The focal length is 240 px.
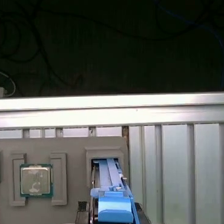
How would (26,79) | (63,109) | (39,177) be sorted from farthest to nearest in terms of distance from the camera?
1. (26,79)
2. (63,109)
3. (39,177)

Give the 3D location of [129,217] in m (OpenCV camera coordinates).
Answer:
(0.009, 0.056, 0.124)

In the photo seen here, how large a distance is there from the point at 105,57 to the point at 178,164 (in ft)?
2.969

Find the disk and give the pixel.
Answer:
(107, 177)

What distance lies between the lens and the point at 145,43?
115.6 centimetres

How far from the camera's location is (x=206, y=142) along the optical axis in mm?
303

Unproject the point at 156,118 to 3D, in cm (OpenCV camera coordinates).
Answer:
(5.4, 0.9, 29.8)

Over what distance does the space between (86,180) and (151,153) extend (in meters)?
0.087

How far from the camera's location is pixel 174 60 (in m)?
1.165

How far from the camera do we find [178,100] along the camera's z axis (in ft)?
0.980

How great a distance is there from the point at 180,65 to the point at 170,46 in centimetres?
10.2

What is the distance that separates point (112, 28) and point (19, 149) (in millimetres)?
979

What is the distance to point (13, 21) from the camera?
1.111 metres

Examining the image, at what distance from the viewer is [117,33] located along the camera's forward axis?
45.09 inches

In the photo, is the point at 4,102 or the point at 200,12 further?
the point at 200,12

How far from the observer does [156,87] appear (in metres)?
1.155

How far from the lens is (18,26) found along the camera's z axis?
1112 mm

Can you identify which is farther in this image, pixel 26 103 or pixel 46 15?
pixel 46 15
